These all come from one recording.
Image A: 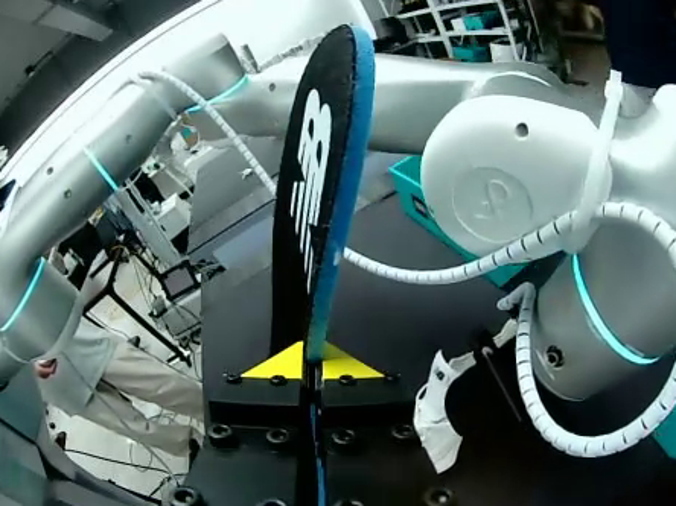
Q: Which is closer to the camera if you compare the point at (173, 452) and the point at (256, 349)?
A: I'd say the point at (256, 349).
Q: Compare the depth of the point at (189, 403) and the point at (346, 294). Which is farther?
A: It's the point at (189, 403).
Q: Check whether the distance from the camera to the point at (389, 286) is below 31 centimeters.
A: no
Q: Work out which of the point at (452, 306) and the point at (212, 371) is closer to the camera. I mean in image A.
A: Looks like the point at (452, 306).
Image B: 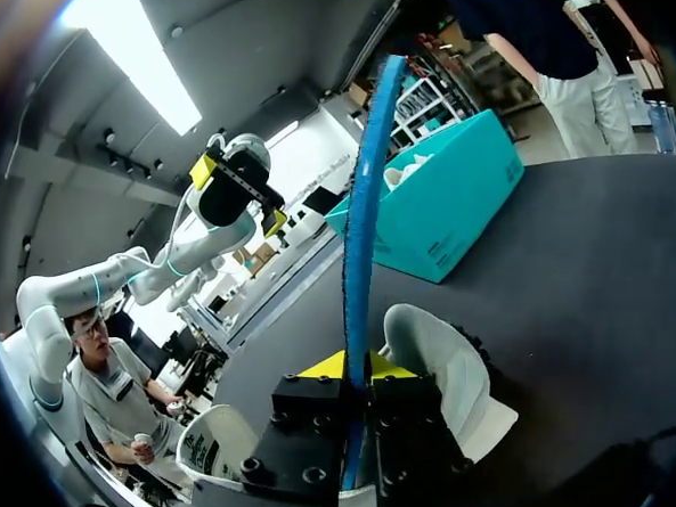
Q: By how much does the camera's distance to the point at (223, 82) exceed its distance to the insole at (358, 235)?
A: It's 262.3 centimeters deeper.
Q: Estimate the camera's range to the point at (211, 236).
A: It's roughly 48.1 centimeters from the lens.
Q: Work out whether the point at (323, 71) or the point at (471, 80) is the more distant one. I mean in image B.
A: The point at (323, 71), it's more distant.
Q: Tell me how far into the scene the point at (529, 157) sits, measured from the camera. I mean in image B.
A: Estimated at 182.8 centimeters.
